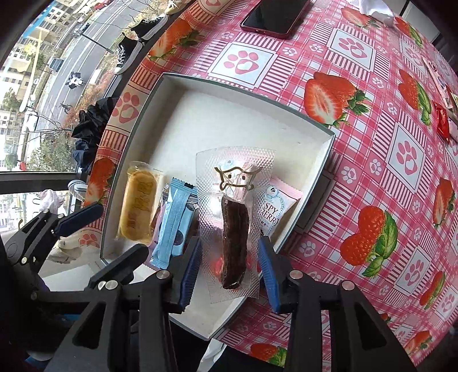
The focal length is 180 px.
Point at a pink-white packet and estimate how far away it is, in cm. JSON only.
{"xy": [280, 197], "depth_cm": 16.3}
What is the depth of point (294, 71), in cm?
16.6
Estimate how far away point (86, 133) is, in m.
0.602
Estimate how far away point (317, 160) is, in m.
0.162
